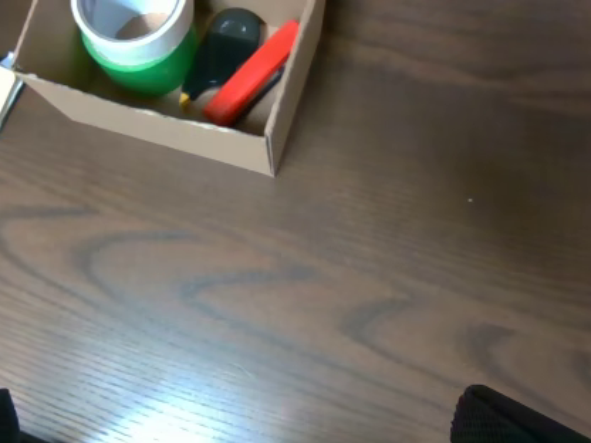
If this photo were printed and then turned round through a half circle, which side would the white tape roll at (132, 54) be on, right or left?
right
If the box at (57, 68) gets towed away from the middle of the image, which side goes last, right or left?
right
